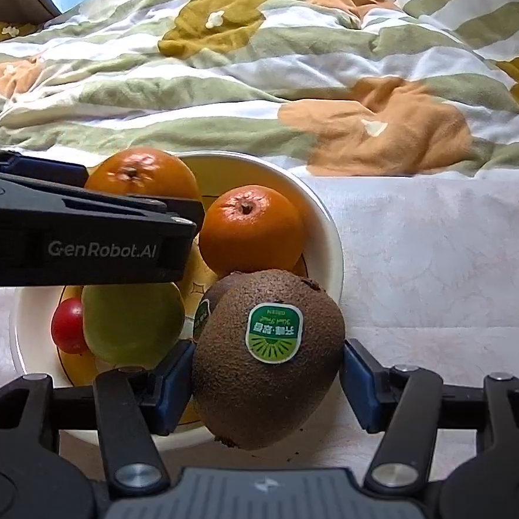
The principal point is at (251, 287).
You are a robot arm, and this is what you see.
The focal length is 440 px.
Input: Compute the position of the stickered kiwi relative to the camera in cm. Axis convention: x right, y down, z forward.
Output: (0.1, 3.0, 11.7)
